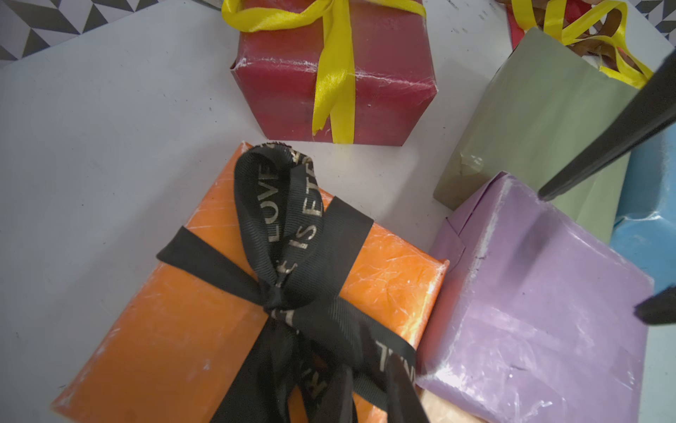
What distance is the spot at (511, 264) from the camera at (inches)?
5.8 inches
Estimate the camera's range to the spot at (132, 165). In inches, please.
7.8 inches
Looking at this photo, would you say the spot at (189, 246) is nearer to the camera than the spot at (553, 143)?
yes
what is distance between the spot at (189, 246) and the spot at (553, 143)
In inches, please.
10.6 inches
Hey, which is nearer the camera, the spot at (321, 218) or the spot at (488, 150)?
the spot at (321, 218)
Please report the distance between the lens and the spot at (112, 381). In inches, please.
3.9 inches
